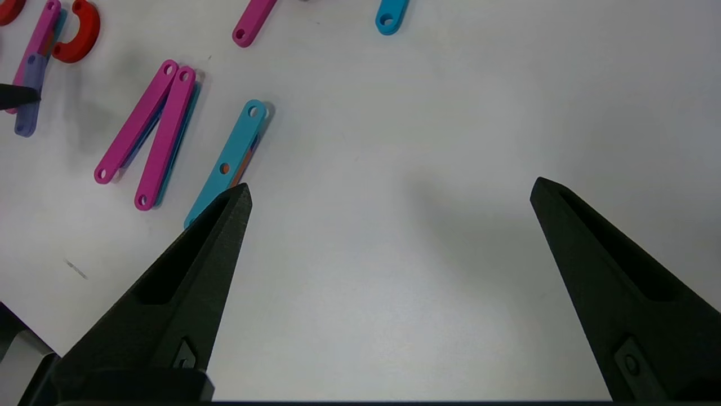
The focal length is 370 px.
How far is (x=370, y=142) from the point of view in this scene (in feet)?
0.87

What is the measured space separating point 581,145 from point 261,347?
0.841 feet

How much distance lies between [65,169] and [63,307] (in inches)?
5.26

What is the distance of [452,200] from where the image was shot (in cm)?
24.4

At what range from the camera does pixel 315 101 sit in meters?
0.28

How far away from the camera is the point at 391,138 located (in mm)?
262

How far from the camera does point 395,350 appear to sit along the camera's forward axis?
0.24 meters

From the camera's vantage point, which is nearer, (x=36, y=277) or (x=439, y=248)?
(x=439, y=248)

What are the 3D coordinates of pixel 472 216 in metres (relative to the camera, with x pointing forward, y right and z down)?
(0.238, 0.071, 0.005)

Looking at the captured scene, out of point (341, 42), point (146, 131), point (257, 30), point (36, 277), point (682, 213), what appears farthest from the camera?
point (36, 277)

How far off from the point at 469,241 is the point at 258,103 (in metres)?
0.19

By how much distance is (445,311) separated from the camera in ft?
0.77

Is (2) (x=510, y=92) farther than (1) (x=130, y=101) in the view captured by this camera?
No

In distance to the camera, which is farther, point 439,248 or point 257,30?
point 257,30

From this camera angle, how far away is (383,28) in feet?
0.89

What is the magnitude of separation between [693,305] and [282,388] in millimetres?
249

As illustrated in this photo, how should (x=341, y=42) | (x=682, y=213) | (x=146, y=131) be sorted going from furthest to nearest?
1. (x=146, y=131)
2. (x=341, y=42)
3. (x=682, y=213)

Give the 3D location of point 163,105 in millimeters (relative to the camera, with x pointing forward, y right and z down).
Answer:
(328, -180, -92)

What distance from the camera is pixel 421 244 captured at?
0.24m

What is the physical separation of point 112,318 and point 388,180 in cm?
20.3

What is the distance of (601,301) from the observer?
0.09 meters

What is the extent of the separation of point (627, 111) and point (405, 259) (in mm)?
163

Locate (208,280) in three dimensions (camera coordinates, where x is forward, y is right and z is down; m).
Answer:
(0.090, -0.038, 0.018)
